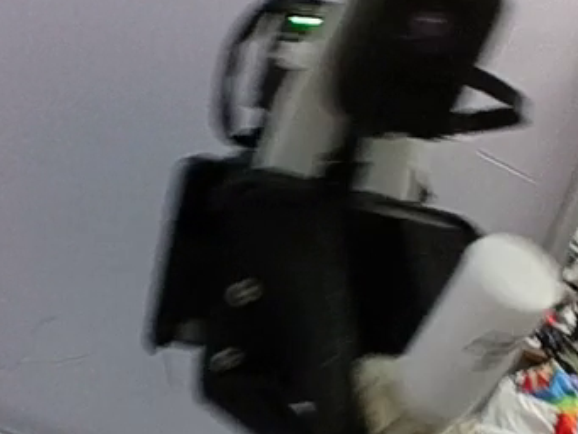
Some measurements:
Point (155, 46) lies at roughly 23.5 in from the camera.
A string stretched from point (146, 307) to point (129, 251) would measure 2.9 in.
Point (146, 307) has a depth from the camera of 26.9 in.
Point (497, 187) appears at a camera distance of 26.2 in.
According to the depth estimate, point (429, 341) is 3.4 in from the camera.
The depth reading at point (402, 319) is 5.8 in.
